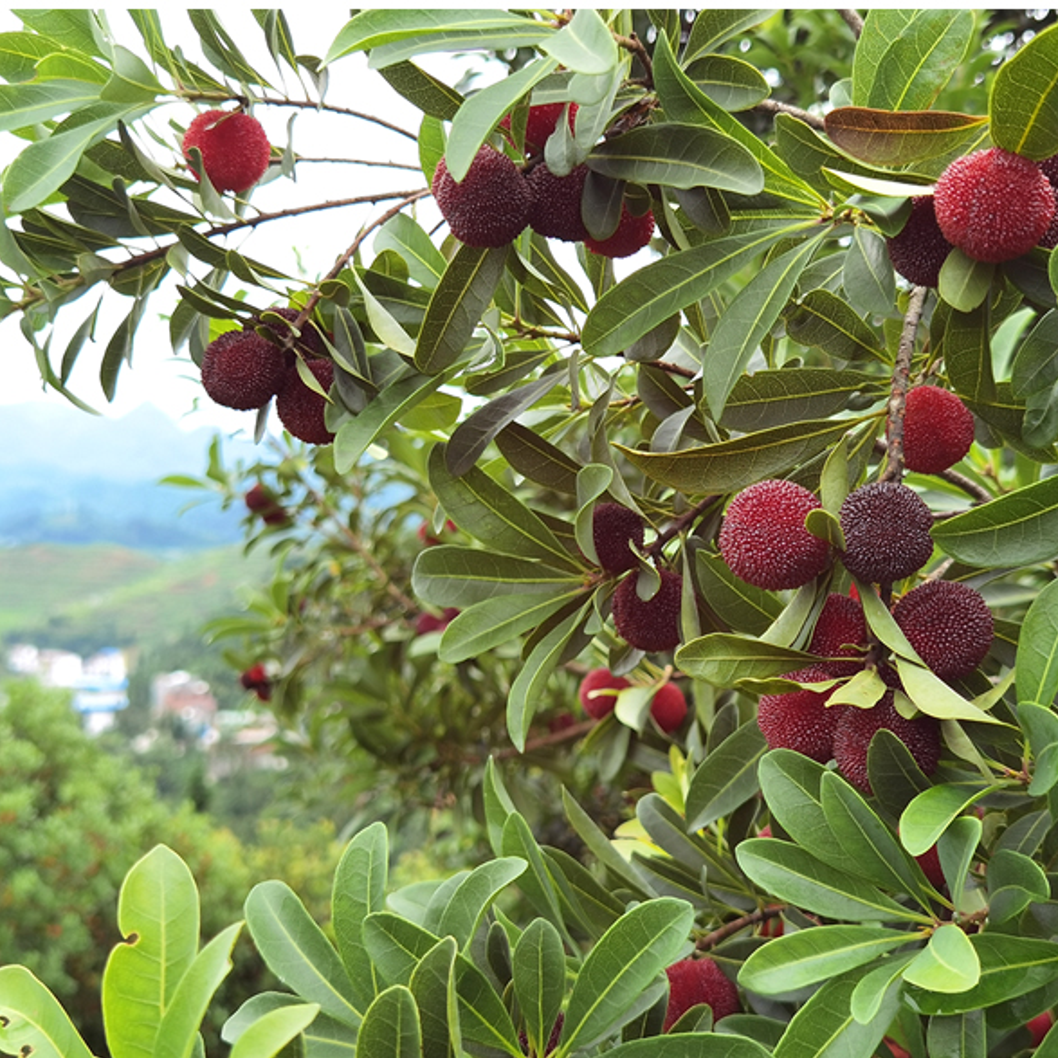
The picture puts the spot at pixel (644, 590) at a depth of sixteen inches.
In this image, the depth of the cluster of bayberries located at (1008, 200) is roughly thirteen inches.
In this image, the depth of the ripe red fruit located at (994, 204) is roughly thirteen inches.
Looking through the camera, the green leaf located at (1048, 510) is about thirteen inches away.
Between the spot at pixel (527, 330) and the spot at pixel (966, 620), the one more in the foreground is the spot at pixel (966, 620).
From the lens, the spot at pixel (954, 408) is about sixteen inches away.
